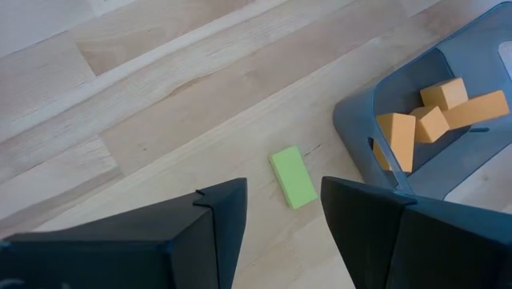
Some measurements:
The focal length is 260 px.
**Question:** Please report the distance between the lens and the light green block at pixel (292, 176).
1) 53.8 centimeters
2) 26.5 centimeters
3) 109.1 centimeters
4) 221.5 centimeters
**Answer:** 2

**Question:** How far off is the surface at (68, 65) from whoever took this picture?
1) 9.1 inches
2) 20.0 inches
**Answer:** 1

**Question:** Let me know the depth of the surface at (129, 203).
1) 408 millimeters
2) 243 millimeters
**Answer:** 2

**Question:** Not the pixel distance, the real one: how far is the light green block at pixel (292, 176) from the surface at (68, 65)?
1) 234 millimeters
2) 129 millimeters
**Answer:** 1

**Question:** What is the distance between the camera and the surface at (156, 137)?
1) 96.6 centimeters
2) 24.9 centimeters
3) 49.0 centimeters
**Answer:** 2

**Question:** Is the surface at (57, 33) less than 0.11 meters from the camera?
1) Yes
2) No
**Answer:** 2

